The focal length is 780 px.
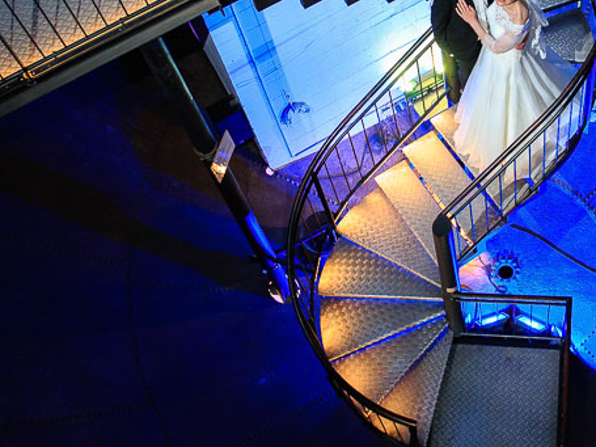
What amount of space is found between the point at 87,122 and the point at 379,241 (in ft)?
10.8

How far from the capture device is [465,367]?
20.9 ft

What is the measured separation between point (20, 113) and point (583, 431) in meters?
5.77

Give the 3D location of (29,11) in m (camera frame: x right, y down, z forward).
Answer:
(-1.85, -1.49, 5.60)

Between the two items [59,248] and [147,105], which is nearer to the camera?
[59,248]

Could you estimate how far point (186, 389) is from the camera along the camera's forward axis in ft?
21.9

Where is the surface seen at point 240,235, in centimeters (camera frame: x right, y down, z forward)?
(-55, 10, 796)

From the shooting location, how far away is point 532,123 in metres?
5.01

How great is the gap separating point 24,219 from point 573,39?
483 cm

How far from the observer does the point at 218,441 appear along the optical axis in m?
6.44

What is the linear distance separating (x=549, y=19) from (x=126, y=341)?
4.34 metres

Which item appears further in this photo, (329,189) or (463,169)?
(329,189)

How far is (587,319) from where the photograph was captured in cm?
623

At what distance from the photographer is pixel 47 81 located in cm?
533

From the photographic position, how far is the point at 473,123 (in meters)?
5.96

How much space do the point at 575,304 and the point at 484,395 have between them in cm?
107

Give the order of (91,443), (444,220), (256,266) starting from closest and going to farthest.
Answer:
1. (444,220)
2. (91,443)
3. (256,266)

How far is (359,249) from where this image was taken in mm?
7012

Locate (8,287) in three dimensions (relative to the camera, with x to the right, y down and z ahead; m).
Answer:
(-2.27, 0.48, 6.67)

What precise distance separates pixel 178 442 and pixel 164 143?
3.22 m

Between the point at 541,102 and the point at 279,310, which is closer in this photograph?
the point at 541,102

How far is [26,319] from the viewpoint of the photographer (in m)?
6.59

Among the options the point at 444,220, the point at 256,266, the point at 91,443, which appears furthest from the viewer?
the point at 256,266
